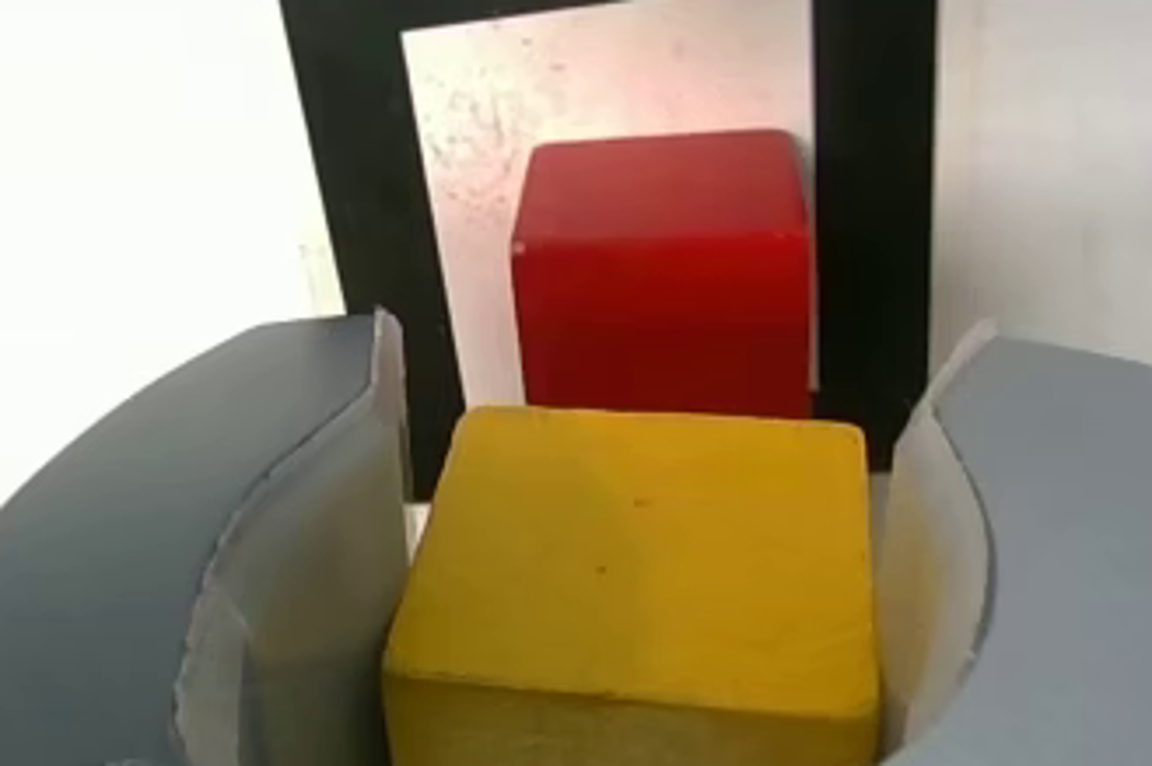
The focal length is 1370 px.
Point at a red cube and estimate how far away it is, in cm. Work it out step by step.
Location: (663, 253)
Edges: (512, 272), (810, 272)
Apparent span = 810 − 512 = 298 px
Actual span ≈ 4.0 cm
Distance = focal length × actual span ÷ apparent span = 1370 × 4.0 ÷ 298 = 18.4 cm
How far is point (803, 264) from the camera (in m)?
0.181
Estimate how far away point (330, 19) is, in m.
0.213
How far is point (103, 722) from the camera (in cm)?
7.8
